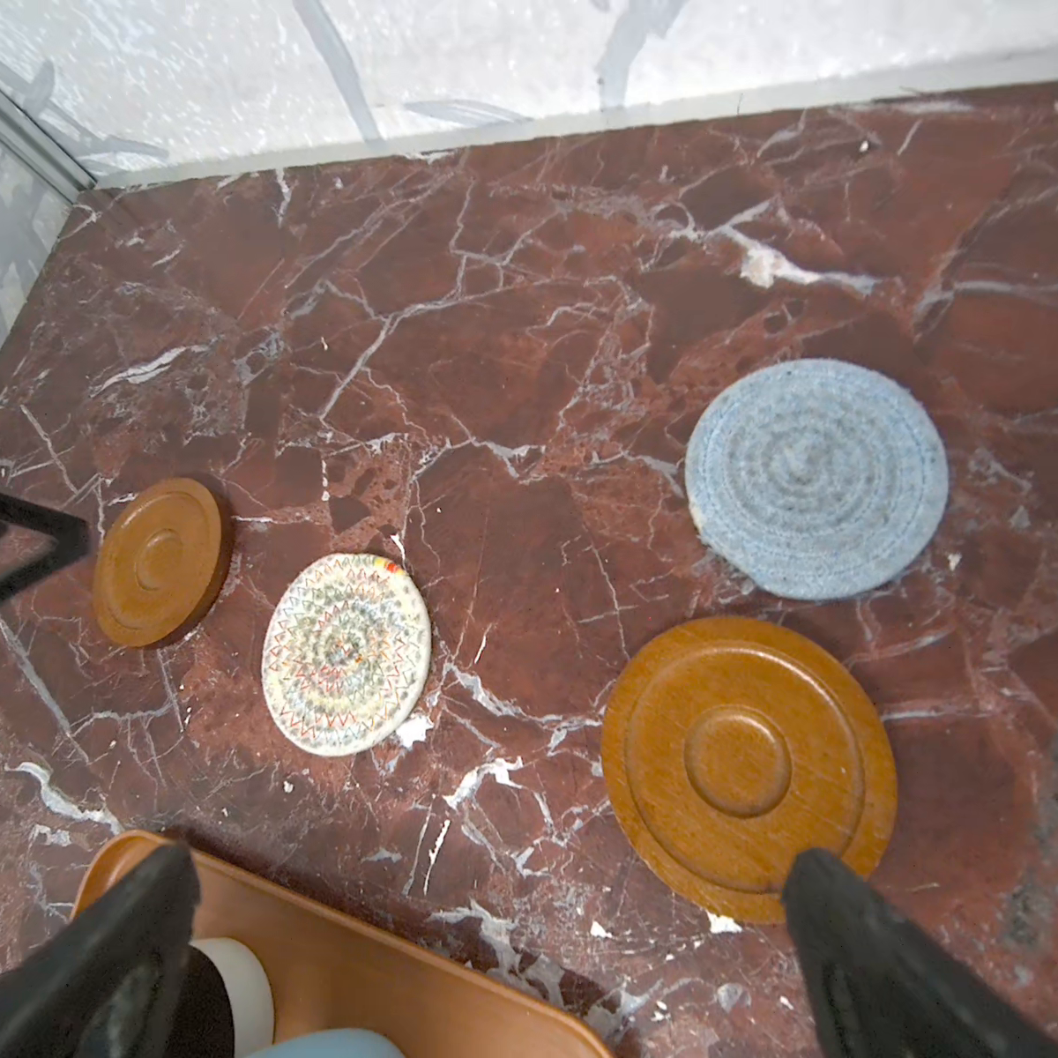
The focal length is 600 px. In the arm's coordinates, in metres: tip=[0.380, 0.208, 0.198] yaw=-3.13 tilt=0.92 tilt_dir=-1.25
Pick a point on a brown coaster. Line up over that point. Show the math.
Brown coaster: at (747, 751)
Going straight down, the gripper lands at: (634, 823)
Offset right in the image ≈ 0.048 m
Offset up in the image ≈ 0.025 m
Image right, in the arm's axes = (cos(yaw), sin(yaw)) = (cos(-3.13), sin(-3.13)) = (-1.000, -0.012)
Image up, in the arm's axes = (-sin(yaw), cos(yaw)) = (0.012, -1.000)
Move = offset right × image right + offset up × image up = 0.048 × (-1.000, -0.012) + 0.025 × (0.012, -1.000) = (-0.048, -0.026) m
Goal = tip + move = (0.380, 0.208) + (-0.048, -0.026) = (0.332, 0.182) m
Length of the move = √((-0.048)² + (-0.026)²) = 0.055 m
Already lined up (within 0.02 m)? 0.055 ≥ 0.02, so no
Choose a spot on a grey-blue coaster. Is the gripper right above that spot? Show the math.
Grey-blue coaster: at (817, 475)
Going straight down, the gripper lands at: (634, 823)
Offset right in the image ≈ 0.096 m
Offset up in the image ≈ 0.134 m
Image right, in the arm's axes = (cos(yaw), sin(yaw)) = (cos(-3.13), sin(-3.13)) = (-1.000, -0.012)
Image up, in the arm's axes = (-sin(yaw), cos(yaw)) = (0.012, -1.000)
Move = offset right × image right + offset up × image up = 0.096 × (-1.000, -0.012) + 0.134 × (0.012, -1.000) = (-0.094, -0.135) m
Goal = tip + move = (0.380, 0.208) + (-0.094, -0.135) = (0.286, 0.073) m
Length of the move = √((-0.094)² + (-0.135)²) = 0.165 m
Lined up (within 0.02 m)? 0.165 ≥ 0.02, so no
